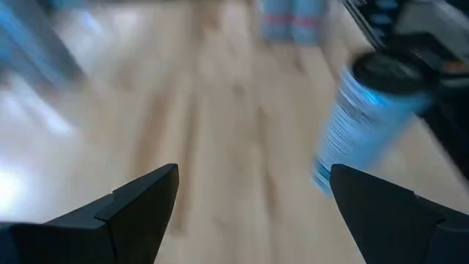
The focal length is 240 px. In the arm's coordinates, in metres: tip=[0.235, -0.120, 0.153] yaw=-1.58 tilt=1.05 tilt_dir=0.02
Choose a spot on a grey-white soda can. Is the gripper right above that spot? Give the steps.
Grey-white soda can: at (383, 94)
Going straight down, the gripper lands at: (257, 259)
Gap right in the image ≈ 0.083 m
Gap up in the image ≈ 0.059 m
Image right, in the arm's axes = (cos(yaw), sin(yaw)) = (cos(-1.58), sin(-1.58)) = (-0.009, -1.000)
Image up, in the arm's axes = (-sin(yaw), cos(yaw)) = (1.000, -0.009)
Move = gap right × image right + gap up × image up = 0.083 × (-0.009, -1.000) + 0.059 × (1.000, -0.009) = (0.058, -0.084) m
Target = tip + move = (0.235, -0.120) + (0.058, -0.084) = (0.293, -0.204) m
Length of the move = √(0.058² + (-0.084)²) = 0.102 m
Lined up (within 0.02 m)? 0.102 ≥ 0.02, so no
